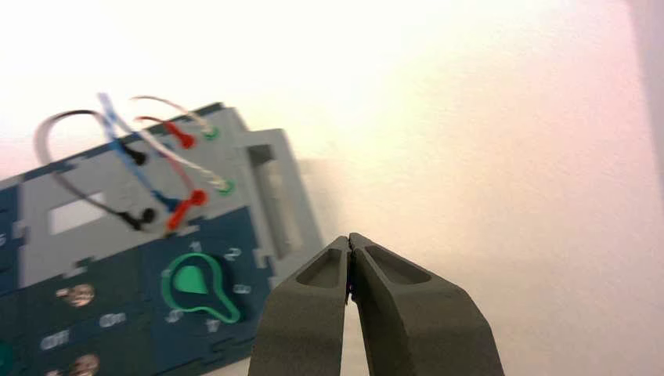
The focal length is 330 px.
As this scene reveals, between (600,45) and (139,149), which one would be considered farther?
(600,45)

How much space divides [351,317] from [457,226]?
138 mm

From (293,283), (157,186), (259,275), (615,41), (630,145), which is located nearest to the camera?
(293,283)

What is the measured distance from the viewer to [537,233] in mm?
321

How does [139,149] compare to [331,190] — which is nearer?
[139,149]

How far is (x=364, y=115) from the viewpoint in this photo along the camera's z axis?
1.265ft

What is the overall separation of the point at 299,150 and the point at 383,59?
0.502 ft

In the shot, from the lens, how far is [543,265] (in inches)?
12.24

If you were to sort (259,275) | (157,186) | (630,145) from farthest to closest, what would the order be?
(630,145)
(157,186)
(259,275)

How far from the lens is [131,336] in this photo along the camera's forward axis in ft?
0.828

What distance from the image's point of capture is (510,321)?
0.299 metres

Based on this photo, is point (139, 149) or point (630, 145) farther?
point (630, 145)

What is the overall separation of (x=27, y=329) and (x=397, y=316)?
0.328 metres

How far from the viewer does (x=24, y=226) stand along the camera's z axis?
0.293m

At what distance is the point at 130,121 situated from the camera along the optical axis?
42.3cm

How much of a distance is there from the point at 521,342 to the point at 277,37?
43.6 centimetres

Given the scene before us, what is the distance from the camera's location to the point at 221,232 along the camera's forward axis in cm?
27.1

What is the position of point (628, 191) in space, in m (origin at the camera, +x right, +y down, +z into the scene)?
(0.291, 0.005, 0.322)

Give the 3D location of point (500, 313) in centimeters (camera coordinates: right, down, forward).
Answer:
(15.6, 11.7, 30.2)

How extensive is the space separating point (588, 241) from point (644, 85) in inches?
7.47

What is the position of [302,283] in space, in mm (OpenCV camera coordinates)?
(-7, 26, 88)

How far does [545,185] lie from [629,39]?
209mm

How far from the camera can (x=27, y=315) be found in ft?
0.876
